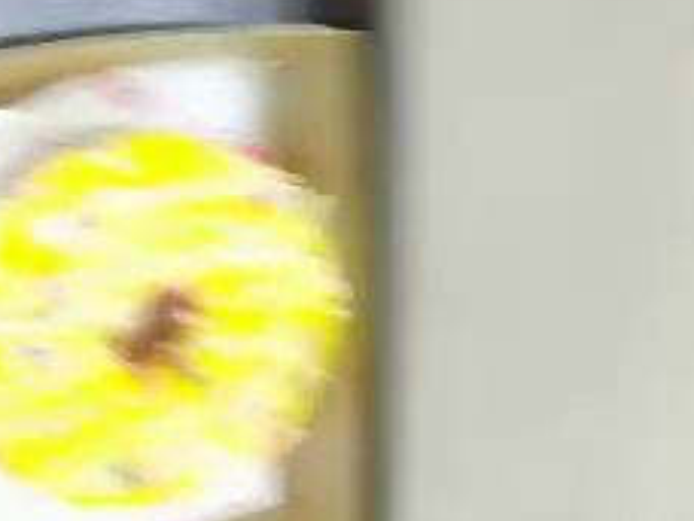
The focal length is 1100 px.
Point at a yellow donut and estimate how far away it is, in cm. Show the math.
Location: (144, 306)
Edges: (63, 494), (215, 145)
Apparent size = √((215 - 63)² + (494 - 145)²) = 381 px
Actual size ≈ 8.9 cm
Distance from the camera = focal length × actual size / apparent size = 1100 × 8.9 / 381 = 25.7 cm
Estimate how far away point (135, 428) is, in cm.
25.7
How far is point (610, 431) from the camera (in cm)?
39.0
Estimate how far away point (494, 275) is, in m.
0.34
